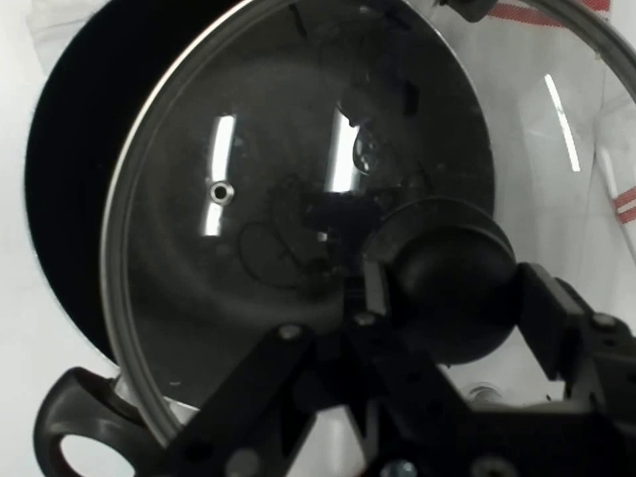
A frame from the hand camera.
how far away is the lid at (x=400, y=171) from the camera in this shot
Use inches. 8.2 in.
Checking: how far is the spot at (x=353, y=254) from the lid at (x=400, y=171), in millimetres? 41 mm.
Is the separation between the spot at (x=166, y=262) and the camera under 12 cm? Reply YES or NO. NO.
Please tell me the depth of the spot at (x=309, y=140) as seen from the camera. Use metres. 0.204 m.
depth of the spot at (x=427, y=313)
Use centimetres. 15.5 cm.
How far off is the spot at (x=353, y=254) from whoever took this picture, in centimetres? 20.9 cm.
